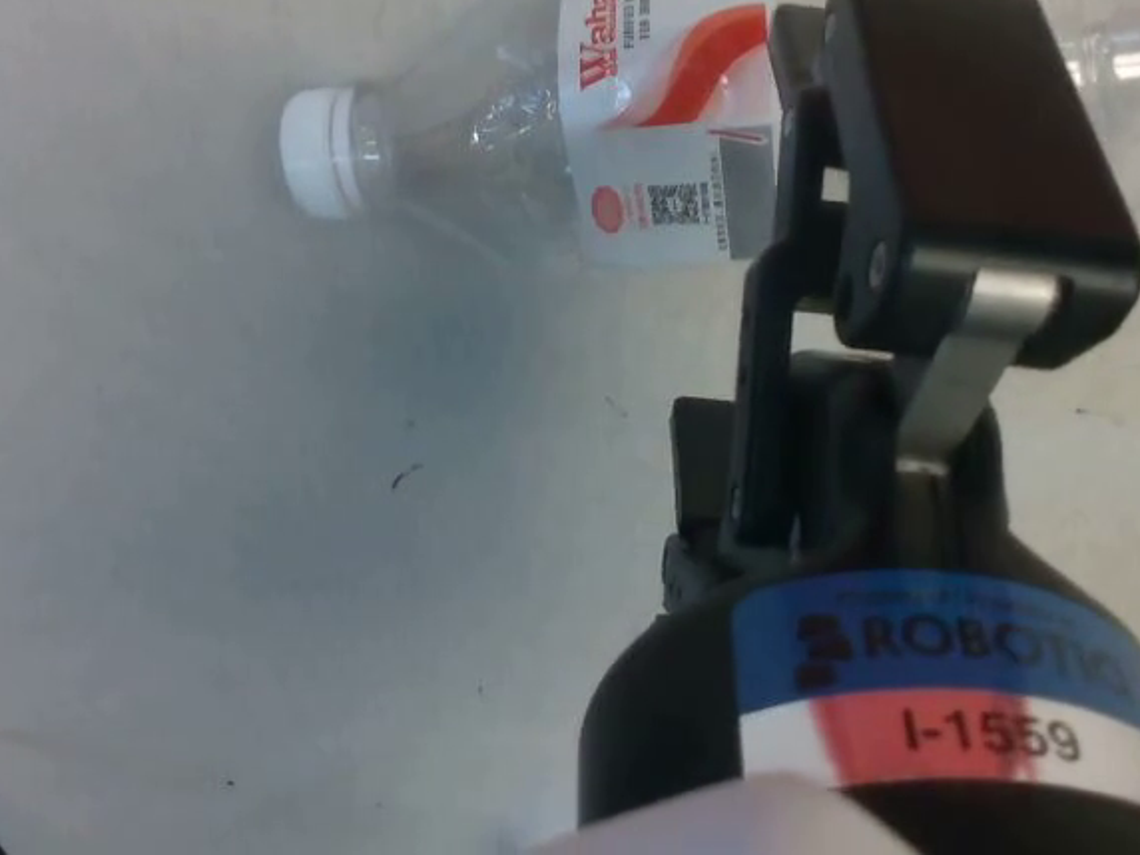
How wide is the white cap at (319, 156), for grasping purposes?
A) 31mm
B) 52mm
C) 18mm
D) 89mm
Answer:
C
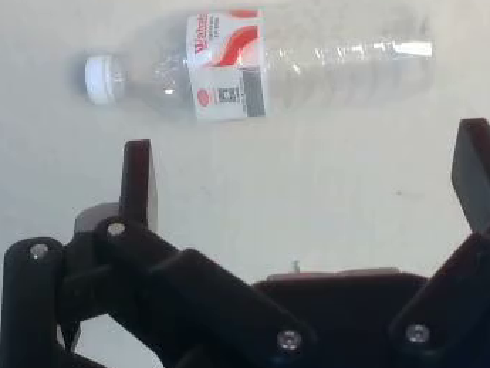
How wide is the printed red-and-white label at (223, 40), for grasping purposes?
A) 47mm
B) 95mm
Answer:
A
